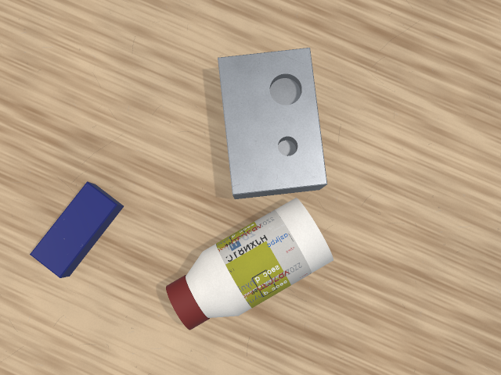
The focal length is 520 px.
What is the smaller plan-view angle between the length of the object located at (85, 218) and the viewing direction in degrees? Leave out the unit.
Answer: 40
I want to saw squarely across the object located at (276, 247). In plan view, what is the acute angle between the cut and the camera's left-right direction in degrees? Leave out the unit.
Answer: 63
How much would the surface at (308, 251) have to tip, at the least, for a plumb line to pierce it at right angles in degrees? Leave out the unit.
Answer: 23
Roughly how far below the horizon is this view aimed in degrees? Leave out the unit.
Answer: 84
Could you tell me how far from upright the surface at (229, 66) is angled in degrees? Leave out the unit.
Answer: 90
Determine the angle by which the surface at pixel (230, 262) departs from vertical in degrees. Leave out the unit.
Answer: 67
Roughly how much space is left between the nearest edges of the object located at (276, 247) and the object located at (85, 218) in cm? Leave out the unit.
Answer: 6
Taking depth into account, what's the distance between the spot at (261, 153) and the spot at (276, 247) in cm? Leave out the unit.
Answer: 6
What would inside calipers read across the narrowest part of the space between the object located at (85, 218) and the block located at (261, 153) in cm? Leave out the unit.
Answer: 7
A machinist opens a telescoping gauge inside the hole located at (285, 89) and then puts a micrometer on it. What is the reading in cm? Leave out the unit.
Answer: 2
